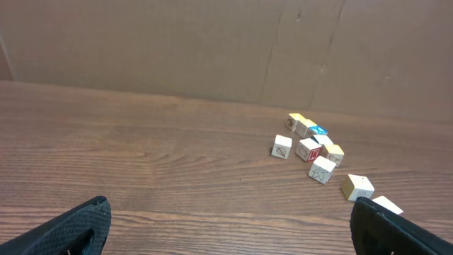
Which side of the fingers is the block at <357, 188> on, and how far over in metres? Roughly 0.195 m to the right for the block at <357, 188>.
How far past the fingertips, in the pointing direction, is the block at <357, 188> in metres? About 0.196 m along the axis.
